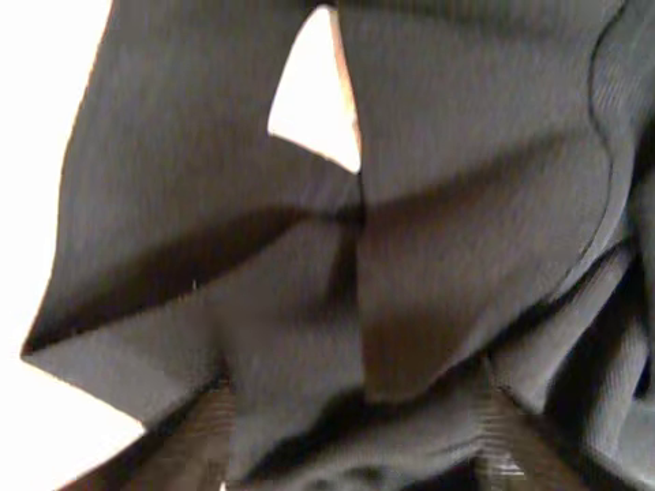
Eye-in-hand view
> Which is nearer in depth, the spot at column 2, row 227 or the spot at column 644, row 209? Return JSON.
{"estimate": "spot at column 644, row 209"}
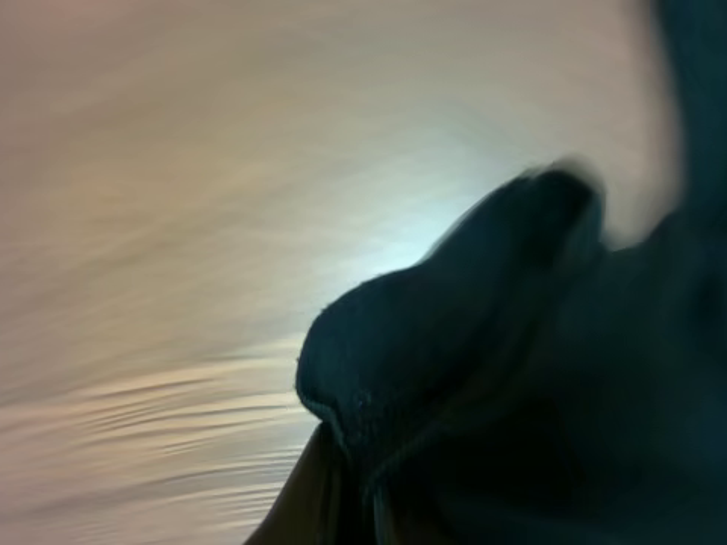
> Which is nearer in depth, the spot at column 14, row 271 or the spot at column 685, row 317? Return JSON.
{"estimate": "spot at column 685, row 317"}
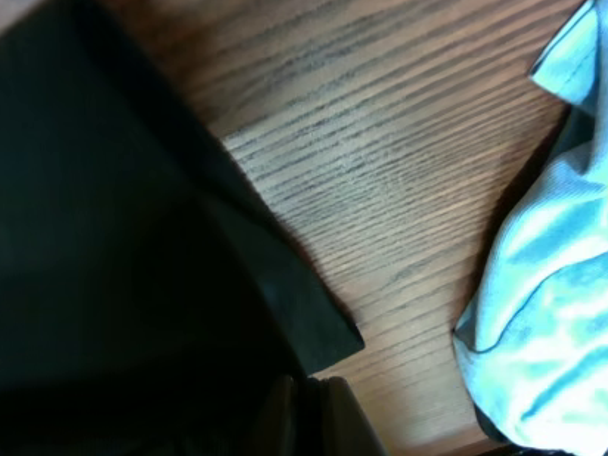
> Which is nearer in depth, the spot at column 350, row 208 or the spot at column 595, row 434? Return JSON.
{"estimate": "spot at column 350, row 208"}
